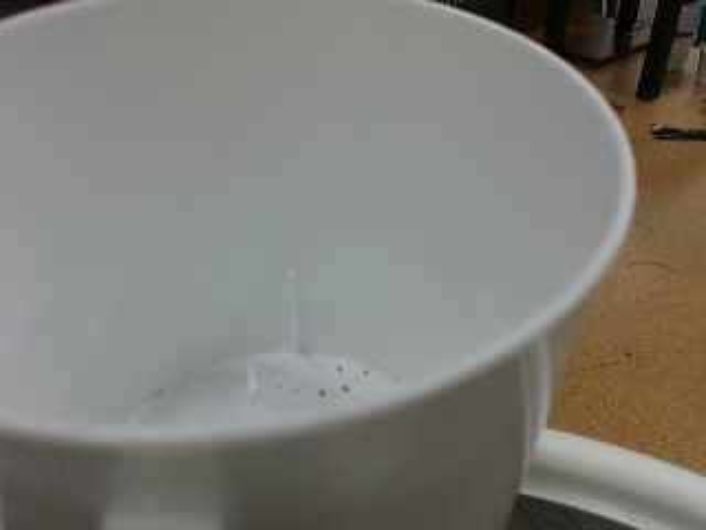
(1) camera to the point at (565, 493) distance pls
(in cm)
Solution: 17.5 cm.
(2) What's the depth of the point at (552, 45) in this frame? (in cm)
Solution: 96.0 cm.
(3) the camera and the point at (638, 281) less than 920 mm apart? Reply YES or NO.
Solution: YES.
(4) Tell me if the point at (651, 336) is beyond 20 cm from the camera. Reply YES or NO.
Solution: YES.
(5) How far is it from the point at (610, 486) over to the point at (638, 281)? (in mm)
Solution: 397 mm.
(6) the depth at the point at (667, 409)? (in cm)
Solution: 42.7 cm.
